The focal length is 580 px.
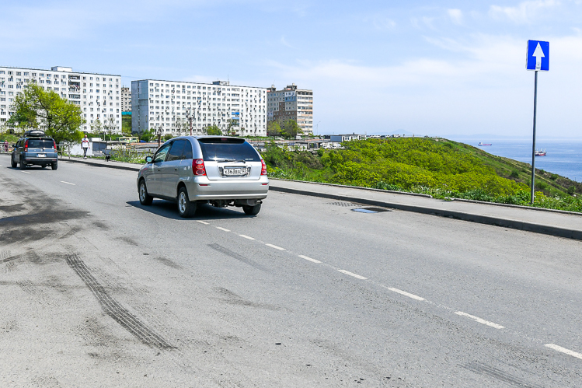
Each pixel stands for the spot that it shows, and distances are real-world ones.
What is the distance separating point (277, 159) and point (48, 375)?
129 ft

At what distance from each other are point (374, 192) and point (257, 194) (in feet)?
18.6

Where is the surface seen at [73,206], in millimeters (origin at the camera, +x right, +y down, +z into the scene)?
(-5542, 315, 14624)

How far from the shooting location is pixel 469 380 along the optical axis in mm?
4231

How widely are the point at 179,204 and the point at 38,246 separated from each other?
425 centimetres

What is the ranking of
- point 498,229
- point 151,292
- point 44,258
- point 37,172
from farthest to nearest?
point 37,172 > point 498,229 > point 44,258 > point 151,292

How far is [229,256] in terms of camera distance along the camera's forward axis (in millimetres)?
8635

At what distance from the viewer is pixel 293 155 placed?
4733 cm

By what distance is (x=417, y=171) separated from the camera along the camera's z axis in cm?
3362

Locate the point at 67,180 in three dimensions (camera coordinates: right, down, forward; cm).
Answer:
(-942, -59, 2420)

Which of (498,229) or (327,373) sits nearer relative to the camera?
(327,373)

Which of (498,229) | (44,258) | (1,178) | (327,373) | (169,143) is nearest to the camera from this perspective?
(327,373)

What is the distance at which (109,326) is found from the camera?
526 centimetres

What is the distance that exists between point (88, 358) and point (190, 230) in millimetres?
6631

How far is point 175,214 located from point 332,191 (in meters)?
5.96

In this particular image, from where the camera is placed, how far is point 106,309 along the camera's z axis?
580 centimetres

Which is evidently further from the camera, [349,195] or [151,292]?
[349,195]

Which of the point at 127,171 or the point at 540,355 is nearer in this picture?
the point at 540,355

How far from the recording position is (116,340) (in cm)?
490

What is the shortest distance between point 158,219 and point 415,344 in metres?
8.52

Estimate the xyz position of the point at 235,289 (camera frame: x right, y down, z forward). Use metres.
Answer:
(-0.64, 1.09, 6.69)

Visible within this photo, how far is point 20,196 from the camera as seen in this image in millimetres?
17257

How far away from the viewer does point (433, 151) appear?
42.6 meters
